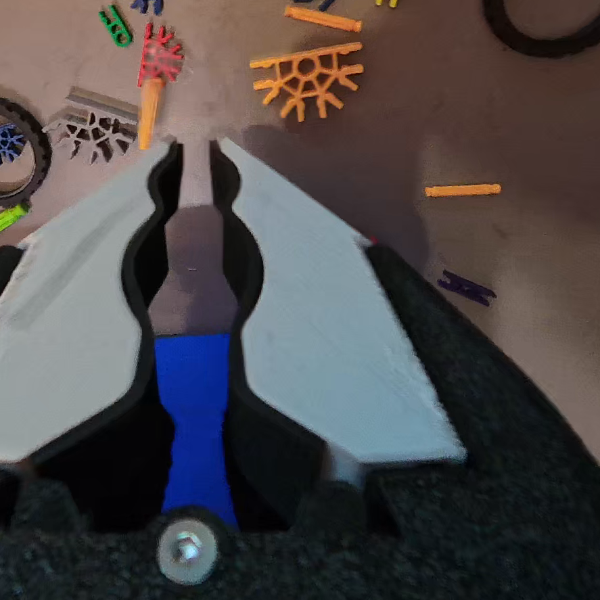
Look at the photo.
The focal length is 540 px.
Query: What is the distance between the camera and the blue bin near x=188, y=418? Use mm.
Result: 196 mm
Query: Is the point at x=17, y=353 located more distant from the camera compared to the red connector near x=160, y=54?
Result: no
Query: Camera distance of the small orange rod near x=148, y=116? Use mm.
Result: 189 mm
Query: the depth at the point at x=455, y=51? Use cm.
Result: 18.5 cm
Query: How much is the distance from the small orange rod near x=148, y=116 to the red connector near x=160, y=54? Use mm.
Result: 24 mm
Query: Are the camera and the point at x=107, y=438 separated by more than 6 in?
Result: no
